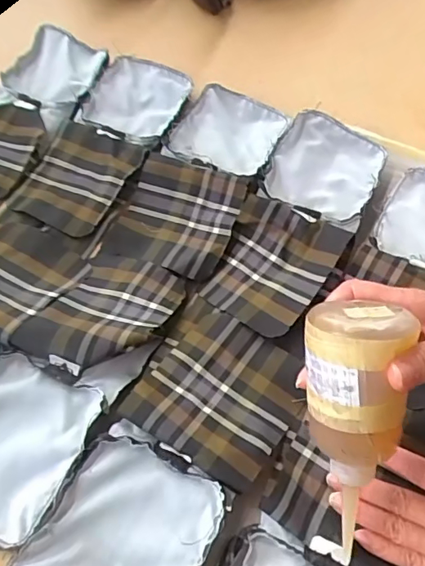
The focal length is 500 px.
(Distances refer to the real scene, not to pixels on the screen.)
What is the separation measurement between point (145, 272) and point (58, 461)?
0.596ft

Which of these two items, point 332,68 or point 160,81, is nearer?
point 160,81

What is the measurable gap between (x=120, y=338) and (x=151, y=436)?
0.083 m

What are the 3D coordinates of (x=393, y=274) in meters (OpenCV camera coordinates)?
(0.169, -0.008, 0.466)

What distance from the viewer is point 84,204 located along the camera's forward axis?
0.519 metres

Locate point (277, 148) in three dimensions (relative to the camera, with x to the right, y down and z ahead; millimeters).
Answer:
(71, -147, 542)

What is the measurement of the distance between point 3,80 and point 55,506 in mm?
497

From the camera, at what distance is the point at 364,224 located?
501mm

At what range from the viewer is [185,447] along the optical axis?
381 millimetres

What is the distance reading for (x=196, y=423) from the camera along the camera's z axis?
395mm

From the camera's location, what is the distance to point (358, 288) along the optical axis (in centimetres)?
33.8

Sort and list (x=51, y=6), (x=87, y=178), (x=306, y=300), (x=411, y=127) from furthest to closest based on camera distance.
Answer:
(x=51, y=6) > (x=411, y=127) > (x=87, y=178) > (x=306, y=300)

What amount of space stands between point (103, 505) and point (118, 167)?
333mm

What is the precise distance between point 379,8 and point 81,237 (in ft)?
1.942

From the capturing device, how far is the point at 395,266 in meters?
0.467

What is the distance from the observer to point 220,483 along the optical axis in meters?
0.376

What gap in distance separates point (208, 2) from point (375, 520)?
70.1cm

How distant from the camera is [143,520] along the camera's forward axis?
1.214 ft

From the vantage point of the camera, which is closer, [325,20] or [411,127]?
[411,127]

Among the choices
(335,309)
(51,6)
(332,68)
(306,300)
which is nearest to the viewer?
(335,309)

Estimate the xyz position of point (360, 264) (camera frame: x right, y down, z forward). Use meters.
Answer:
(0.141, -0.018, 0.475)

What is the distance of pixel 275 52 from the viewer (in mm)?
699
